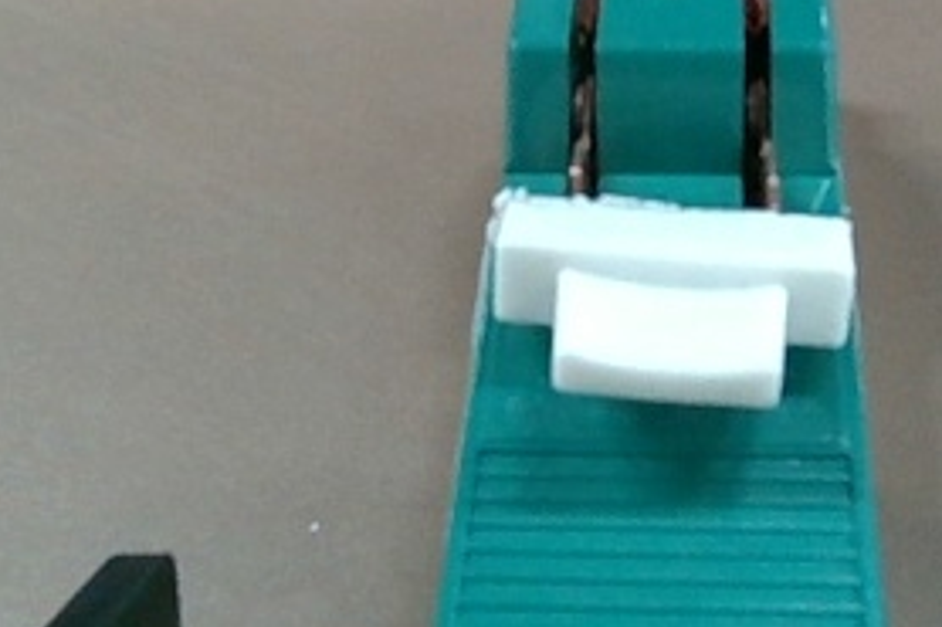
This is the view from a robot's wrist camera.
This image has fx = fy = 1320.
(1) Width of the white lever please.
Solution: around 1.2 centimetres
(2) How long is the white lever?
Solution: around 2.4 centimetres
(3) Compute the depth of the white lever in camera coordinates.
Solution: around 13.8 centimetres
